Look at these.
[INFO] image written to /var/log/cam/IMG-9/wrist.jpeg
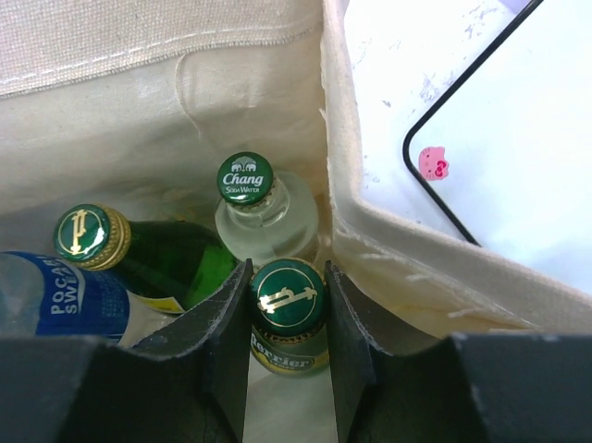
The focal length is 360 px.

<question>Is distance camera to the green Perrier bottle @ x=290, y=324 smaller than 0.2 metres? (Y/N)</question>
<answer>Y</answer>
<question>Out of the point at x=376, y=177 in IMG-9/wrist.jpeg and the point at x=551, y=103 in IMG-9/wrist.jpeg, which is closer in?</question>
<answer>The closer one is the point at x=551, y=103 in IMG-9/wrist.jpeg.</answer>
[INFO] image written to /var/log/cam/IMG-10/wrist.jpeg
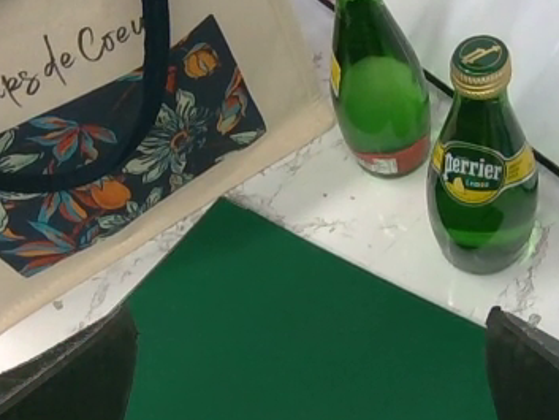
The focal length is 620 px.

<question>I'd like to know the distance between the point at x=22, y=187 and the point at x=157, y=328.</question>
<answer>My estimate is 0.130 metres.</answer>
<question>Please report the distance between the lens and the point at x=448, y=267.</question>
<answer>0.434 metres.</answer>
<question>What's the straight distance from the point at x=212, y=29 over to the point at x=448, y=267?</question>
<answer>Close to 0.227 metres.</answer>
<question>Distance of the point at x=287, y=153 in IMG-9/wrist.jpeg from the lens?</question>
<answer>Close to 0.188 metres.</answer>
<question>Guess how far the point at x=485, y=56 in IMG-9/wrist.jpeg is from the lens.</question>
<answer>0.253 metres, roughly.</answer>
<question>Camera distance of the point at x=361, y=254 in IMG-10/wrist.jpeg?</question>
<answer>Looks like 0.460 metres.</answer>
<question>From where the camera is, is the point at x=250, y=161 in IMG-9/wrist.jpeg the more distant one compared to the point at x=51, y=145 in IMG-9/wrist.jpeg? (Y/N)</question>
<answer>Y</answer>
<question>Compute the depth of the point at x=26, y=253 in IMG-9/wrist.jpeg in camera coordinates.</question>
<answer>Around 0.178 metres.</answer>
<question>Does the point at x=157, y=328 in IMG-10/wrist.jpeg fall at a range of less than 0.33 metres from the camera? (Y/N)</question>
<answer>N</answer>
